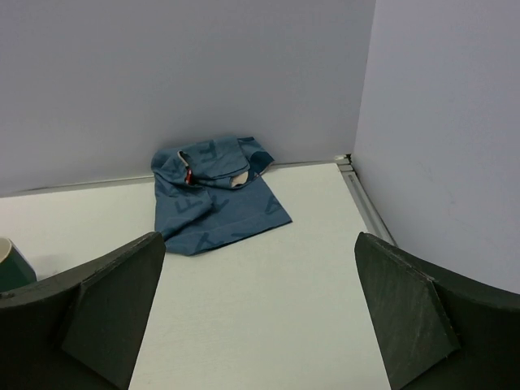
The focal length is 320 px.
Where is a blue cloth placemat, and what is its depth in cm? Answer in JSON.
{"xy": [226, 205], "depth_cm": 72.1}
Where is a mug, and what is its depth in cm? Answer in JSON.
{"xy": [17, 274], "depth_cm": 52.6}
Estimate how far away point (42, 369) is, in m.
0.070
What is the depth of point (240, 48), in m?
0.659
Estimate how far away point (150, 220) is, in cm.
69.7
